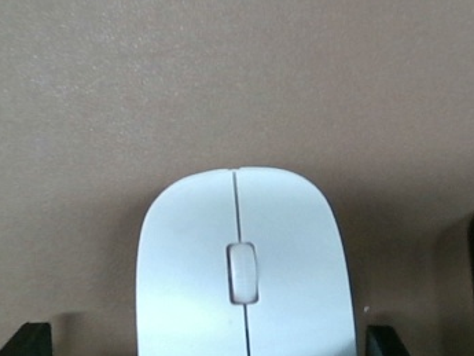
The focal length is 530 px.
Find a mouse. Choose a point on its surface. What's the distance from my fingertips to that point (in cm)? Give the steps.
Where the fingertips would meet: at (209, 337), depth ≈ 16.4 cm
Mouse: at (246, 322), depth ≈ 13.9 cm
Forward = object depth - fingertip depth = 13.9 - 16.4 = -2.5 cm
Right of the fingertips ≈ 1.1 cm
Down from the fingertips ≈ -1.4 cm
Distance = sqrt(forward^2 + right^2 + down^2) = sqrt((-2.5)^2 + 1.1^2 + (-1.4)^2) = 3.1 cm
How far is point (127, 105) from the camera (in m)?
0.16
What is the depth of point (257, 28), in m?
0.16
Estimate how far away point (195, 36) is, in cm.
16.0
